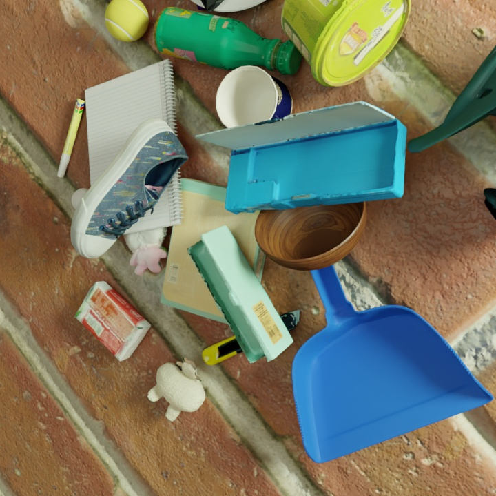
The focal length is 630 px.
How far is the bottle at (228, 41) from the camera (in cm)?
87.7
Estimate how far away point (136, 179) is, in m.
0.86
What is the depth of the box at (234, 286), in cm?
84.7
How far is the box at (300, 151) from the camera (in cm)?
76.6
